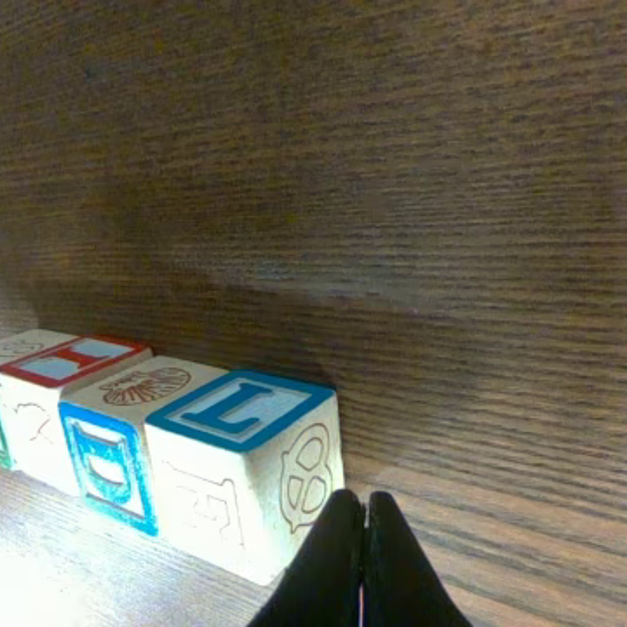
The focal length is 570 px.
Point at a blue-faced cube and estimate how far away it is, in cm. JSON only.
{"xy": [246, 436], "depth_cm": 10.8}
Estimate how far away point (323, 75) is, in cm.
10.4
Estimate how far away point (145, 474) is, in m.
0.119
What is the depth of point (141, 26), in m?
0.124
